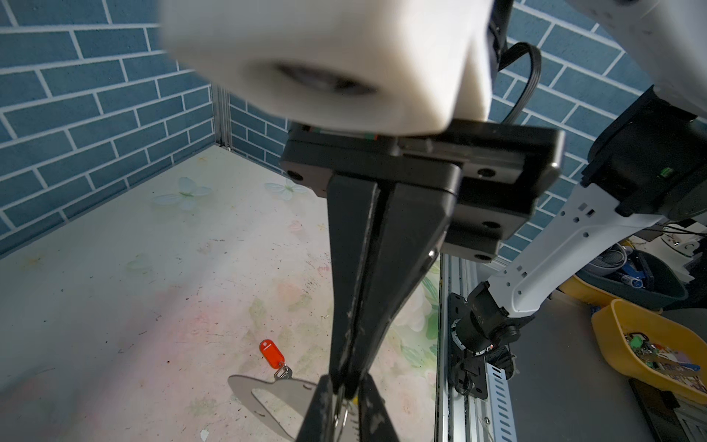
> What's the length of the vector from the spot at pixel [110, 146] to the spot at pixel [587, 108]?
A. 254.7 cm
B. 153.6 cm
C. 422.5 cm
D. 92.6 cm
D.
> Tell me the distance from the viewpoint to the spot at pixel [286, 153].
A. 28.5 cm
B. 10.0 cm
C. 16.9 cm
B.
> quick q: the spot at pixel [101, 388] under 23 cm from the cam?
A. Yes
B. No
B.
